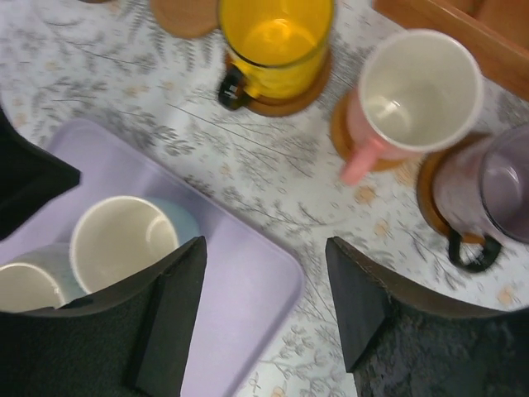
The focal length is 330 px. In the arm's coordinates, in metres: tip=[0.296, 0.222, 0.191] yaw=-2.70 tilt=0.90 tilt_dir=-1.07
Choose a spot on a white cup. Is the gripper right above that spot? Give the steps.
White cup: pixel (126, 233)
Going straight down, the gripper lands at: (281, 225)
Gap right in the image ≈ -0.143 m
Gap up in the image ≈ -0.005 m
Image right, in the arm's axes = (cos(yaw), sin(yaw)) = (cos(-2.70), sin(-2.70)) = (-0.904, -0.427)
Image up, in the arm's axes = (-sin(yaw), cos(yaw)) = (0.427, -0.904)
Move = gap right × image right + gap up × image up = -0.143 × (-0.904, -0.427) + (-0.005) × (0.427, -0.904) = (0.127, 0.066) m
Goal = tip + move = (0.296, 0.222) + (0.127, 0.066) = (0.423, 0.288) m
Distance to move = √(0.127² + 0.066²) = 0.143 m
Lined up (within 0.02 m)? 0.143 ≥ 0.02, so no
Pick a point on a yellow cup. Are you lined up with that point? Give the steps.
Yellow cup: pixel (276, 37)
Going straight down, the gripper lands at: (281, 225)
Gap right in the image ≈ -0.003 m
Gap up in the image ≈ 0.185 m
Image right, in the arm's axes = (cos(yaw), sin(yaw)) = (cos(-2.70), sin(-2.70)) = (-0.904, -0.427)
Image up, in the arm's axes = (-sin(yaw), cos(yaw)) = (0.427, -0.904)
Move = gap right × image right + gap up × image up = -0.003 × (-0.904, -0.427) + 0.185 × (0.427, -0.904) = (0.082, -0.166) m
Goal = tip + move = (0.296, 0.222) + (0.082, -0.166) = (0.378, 0.056) m
Distance to move = √(0.082² + (-0.166)²) = 0.185 m
Lined up (within 0.02 m)? 0.185 ≥ 0.02, so no
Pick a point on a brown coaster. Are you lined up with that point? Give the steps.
Brown coaster: pixel (434, 160)
Going straight down, the gripper lands at: (281, 225)
Gap right in the image ≈ 0.149 m
Gap up in the image ≈ 0.063 m
Image right, in the arm's axes = (cos(yaw), sin(yaw)) = (cos(-2.70), sin(-2.70)) = (-0.904, -0.427)
Image up, in the arm's axes = (-sin(yaw), cos(yaw)) = (0.427, -0.904)
Move = gap right × image right + gap up × image up = 0.149 × (-0.904, -0.427) + 0.063 × (0.427, -0.904) = (-0.108, -0.121) m
Goal = tip + move = (0.296, 0.222) + (-0.108, -0.121) = (0.188, 0.101) m
Distance to move = √((-0.108)² + (-0.121)²) = 0.162 m
Lined up (within 0.02 m)? 0.162 ≥ 0.02, so no
